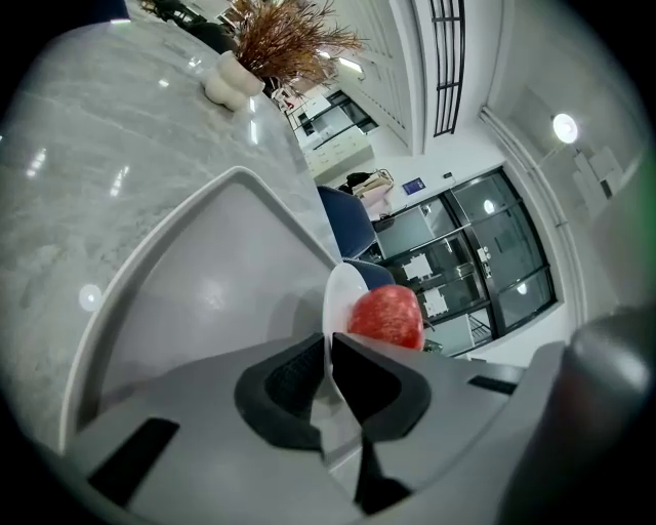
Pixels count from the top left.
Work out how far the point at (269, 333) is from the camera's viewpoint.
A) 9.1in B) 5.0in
B
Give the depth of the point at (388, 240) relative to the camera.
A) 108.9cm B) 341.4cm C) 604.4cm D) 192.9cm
B
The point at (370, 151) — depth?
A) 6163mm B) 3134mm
B
